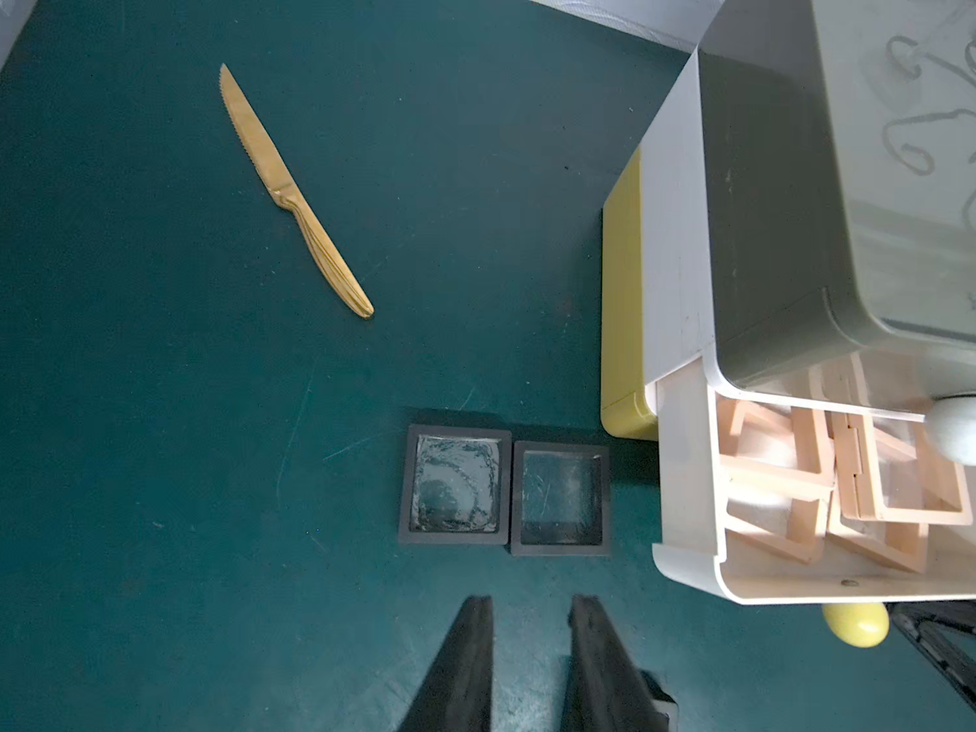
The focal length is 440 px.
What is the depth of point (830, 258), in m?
0.148
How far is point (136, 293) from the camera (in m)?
0.281
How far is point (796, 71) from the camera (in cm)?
17.4
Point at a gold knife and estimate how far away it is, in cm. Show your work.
Position in the image: (252, 136)
Edges: (219, 83), (362, 317)
Span in pixels = √((362 − 219)² + (317 − 83)²) = 274 px
Physical span ≈ 20.6 cm
Distance = focal length × physical span / span in pixels = 440 × 20.6 / 274 = 33.1 cm
